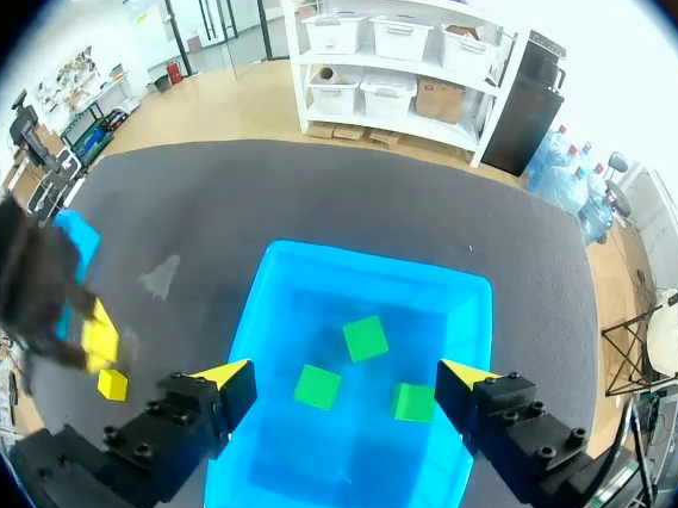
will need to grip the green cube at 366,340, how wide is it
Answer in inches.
Looks like 1.1in.
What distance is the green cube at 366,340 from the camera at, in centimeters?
The depth is 18.6cm.
